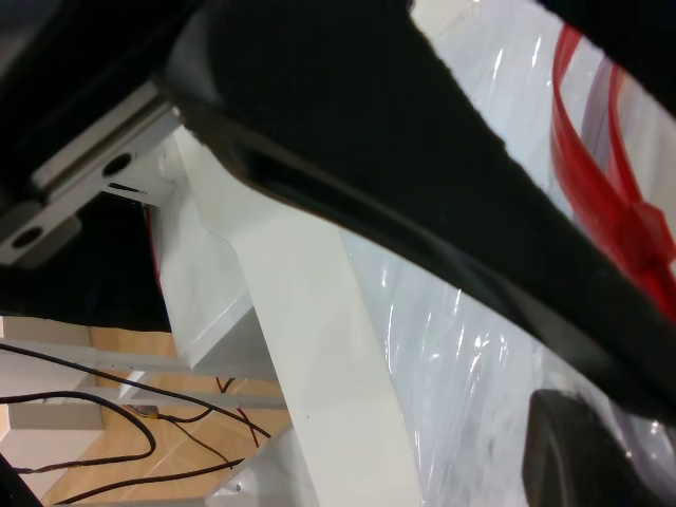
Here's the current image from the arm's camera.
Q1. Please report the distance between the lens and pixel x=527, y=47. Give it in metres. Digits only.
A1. 0.308

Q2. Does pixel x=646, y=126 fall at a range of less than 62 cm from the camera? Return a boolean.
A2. true

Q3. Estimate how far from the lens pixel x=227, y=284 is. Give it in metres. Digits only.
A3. 0.987

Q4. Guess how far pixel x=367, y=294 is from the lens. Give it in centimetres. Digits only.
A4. 35.8

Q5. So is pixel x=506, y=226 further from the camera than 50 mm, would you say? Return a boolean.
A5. true

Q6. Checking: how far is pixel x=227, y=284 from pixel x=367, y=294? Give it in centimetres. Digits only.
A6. 65.5

